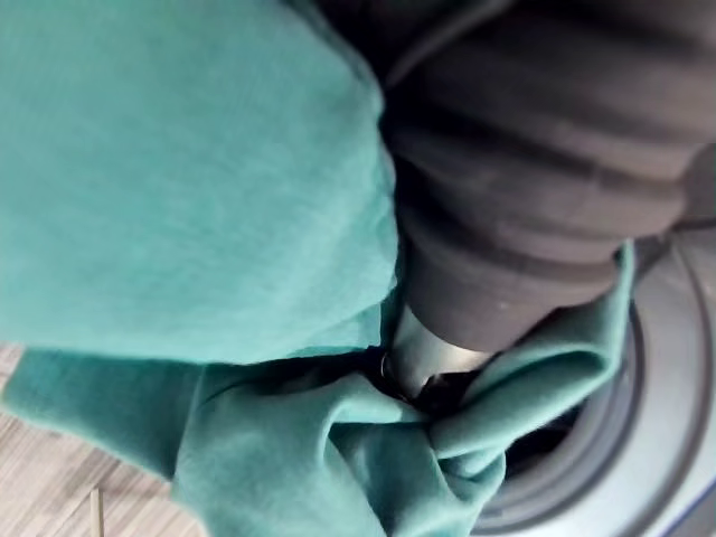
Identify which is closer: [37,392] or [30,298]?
[30,298]

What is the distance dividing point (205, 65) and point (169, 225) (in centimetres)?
2.2

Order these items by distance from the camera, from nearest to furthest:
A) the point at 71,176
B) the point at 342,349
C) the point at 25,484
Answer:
the point at 71,176
the point at 342,349
the point at 25,484

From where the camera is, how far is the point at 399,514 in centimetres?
8.2

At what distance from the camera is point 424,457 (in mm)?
80

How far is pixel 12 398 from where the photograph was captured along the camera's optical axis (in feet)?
0.256

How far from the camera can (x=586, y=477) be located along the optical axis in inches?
10.20

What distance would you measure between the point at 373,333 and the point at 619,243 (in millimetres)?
46

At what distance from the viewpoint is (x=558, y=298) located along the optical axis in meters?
0.057

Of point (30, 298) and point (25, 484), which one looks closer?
point (30, 298)

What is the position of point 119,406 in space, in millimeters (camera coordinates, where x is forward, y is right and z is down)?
(81, -60, 31)

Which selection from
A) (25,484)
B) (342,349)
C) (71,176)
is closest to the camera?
(71,176)

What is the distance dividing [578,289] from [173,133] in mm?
65

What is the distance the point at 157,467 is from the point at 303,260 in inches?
3.40

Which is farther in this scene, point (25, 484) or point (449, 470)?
point (25, 484)

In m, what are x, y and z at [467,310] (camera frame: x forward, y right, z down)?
(0.062, 0.018, 0.006)

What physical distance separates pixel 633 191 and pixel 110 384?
111mm

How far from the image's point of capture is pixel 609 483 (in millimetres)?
247

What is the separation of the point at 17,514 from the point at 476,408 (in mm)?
1137

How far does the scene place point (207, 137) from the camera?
46 mm

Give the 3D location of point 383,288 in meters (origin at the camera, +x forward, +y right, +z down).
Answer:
(0.065, 0.003, 0.002)

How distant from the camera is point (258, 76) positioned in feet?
0.149

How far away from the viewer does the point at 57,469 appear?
72.0 cm
